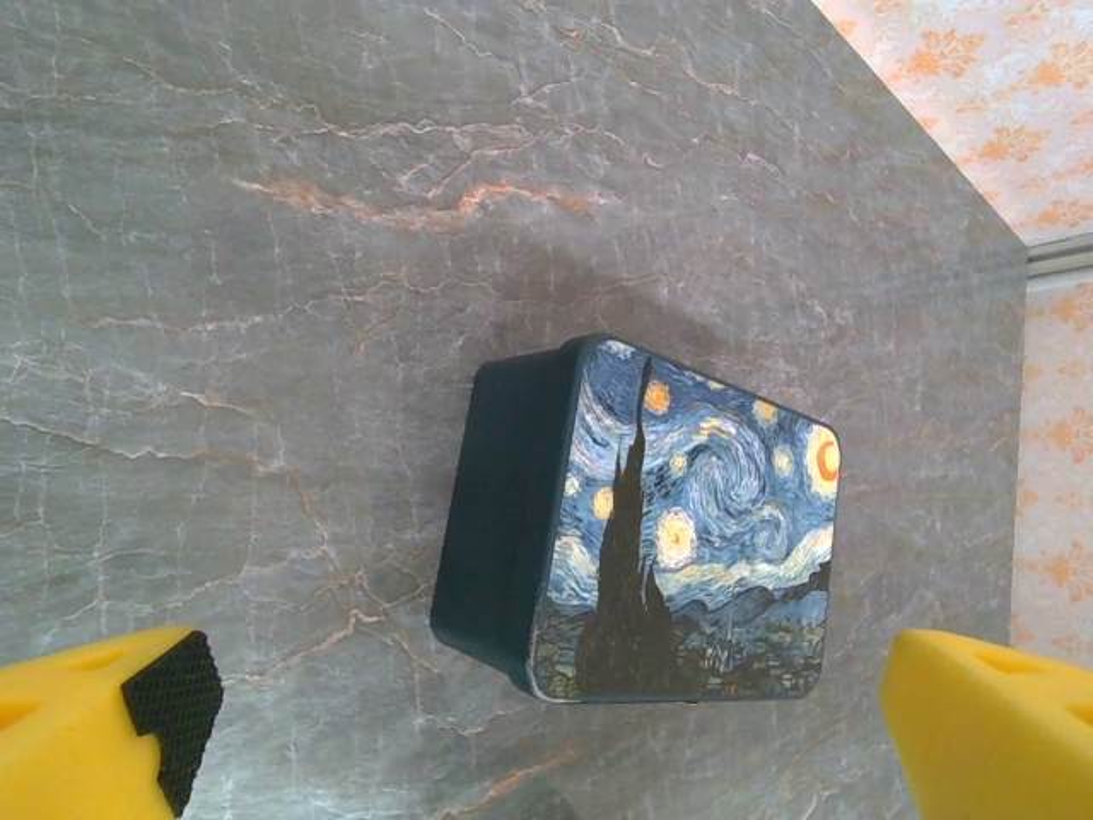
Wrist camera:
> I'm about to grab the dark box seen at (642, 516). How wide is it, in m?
Approximately 0.127 m.
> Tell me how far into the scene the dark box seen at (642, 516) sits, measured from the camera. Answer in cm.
Approximately 24.9 cm.
